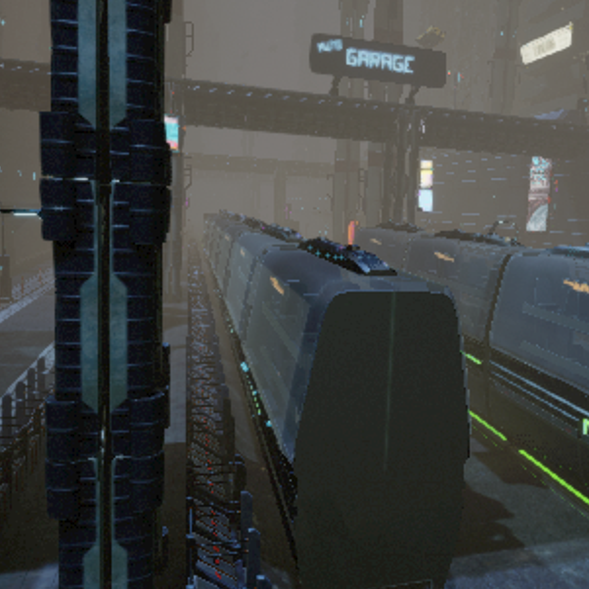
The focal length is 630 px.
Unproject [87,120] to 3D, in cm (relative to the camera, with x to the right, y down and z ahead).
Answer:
(-203, -178, 684)

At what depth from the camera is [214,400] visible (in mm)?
18896

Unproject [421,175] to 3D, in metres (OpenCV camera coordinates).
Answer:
(8.10, -7.50, 38.23)

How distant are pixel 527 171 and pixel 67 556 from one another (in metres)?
46.9

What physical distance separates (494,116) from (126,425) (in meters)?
36.0

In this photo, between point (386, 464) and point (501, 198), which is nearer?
point (386, 464)

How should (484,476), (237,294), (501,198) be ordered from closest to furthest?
(484,476)
(237,294)
(501,198)

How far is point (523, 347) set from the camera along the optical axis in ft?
51.7

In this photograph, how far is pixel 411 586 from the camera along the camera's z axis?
38.2 feet

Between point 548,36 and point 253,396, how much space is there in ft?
207

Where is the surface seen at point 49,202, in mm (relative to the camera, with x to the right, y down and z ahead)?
(-2388, -941, 6886)

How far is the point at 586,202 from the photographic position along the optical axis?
40018mm

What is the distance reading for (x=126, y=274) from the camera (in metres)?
7.12

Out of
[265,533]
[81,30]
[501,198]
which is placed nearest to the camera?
[81,30]

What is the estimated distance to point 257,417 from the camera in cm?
1447

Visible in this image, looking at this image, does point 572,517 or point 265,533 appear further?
point 572,517

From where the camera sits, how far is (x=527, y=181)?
47.4m

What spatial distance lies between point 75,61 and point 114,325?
107 inches

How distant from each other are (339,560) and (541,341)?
34.3ft

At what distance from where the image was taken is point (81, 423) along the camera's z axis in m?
7.28

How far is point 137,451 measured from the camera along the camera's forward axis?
7.37 meters

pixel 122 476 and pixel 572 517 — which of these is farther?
pixel 572 517

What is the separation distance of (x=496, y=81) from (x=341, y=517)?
58.2 metres
